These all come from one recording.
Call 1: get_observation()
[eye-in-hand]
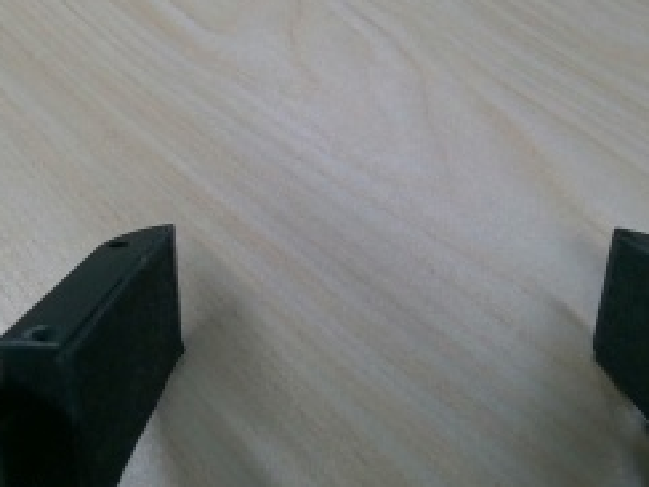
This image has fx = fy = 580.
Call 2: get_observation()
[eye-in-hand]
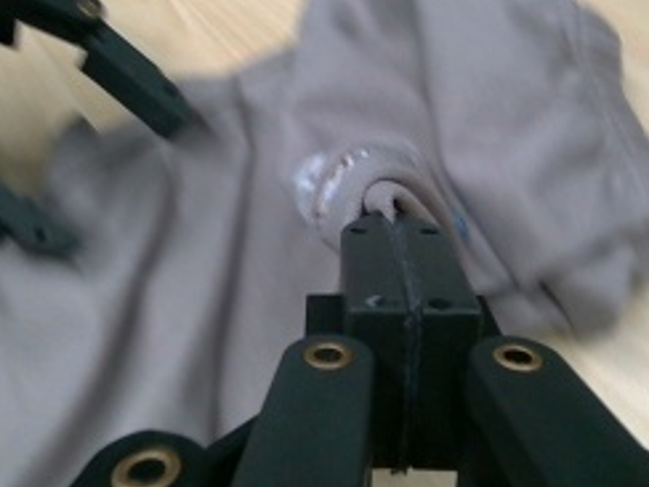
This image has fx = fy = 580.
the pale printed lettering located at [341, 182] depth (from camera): 16.3 cm
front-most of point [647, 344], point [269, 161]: point [647, 344]
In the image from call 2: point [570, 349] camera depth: 18.3 cm
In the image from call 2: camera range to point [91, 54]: 18.7 cm
